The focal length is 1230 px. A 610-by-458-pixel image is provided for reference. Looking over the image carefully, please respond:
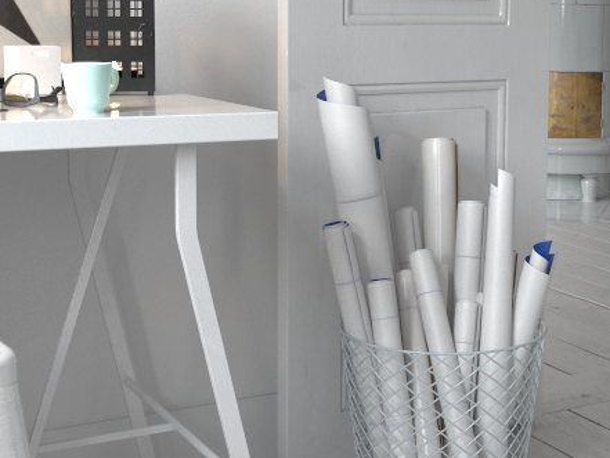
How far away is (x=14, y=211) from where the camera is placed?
2.21 metres

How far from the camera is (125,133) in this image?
1569 millimetres

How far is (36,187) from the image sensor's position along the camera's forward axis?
7.29ft

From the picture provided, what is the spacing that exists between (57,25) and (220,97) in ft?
1.17

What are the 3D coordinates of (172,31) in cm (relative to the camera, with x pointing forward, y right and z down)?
(227, -24, -36)

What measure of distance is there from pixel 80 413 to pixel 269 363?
371 millimetres

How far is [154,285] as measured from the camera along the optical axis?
2342 mm

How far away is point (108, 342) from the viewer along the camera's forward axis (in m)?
2.33

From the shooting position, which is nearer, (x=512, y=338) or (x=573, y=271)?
(x=512, y=338)

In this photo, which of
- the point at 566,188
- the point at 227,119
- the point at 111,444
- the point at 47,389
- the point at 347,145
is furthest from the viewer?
the point at 566,188

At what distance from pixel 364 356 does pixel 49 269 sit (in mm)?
583

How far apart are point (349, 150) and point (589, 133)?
12.4 feet

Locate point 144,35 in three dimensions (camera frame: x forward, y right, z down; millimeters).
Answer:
(1910, -246, -299)

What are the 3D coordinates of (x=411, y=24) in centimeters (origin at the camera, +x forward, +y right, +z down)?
(235, 21, -40)

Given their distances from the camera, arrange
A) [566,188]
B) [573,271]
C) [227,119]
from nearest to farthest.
[227,119]
[573,271]
[566,188]

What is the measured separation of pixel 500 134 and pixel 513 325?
0.48m

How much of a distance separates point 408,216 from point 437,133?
0.21 m

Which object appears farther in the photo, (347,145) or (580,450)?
(580,450)

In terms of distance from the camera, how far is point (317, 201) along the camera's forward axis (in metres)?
2.29

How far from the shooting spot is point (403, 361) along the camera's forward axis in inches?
85.2

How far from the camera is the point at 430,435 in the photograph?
7.07ft

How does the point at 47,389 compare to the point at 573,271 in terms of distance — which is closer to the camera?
the point at 47,389

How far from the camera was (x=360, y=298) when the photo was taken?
215cm
